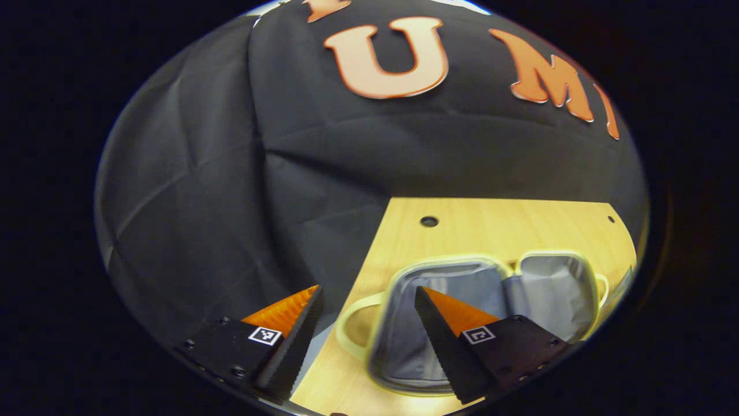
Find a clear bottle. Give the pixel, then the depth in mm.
not in frame
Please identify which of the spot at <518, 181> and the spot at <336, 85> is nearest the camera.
the spot at <336, 85>
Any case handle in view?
yes
